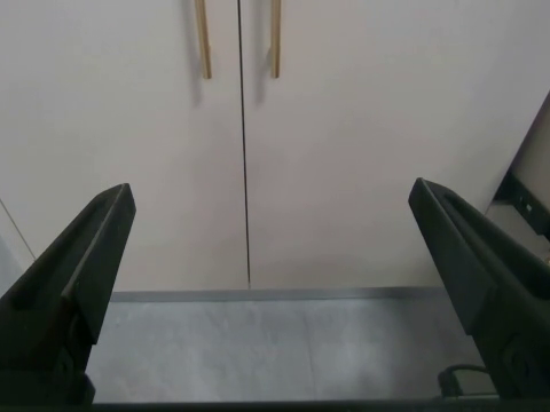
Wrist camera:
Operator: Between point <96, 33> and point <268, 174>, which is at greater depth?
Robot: Point <268, 174> is farther.
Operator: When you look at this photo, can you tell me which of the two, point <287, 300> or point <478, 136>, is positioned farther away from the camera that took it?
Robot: The more distant is point <287, 300>.
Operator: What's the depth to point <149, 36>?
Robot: 16.1 inches from the camera.
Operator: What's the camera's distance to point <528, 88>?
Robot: Looks like 19.8 inches.
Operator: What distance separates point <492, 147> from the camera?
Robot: That's 22.1 inches.
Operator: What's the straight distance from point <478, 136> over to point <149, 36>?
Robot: Best guess: 18.2 inches.
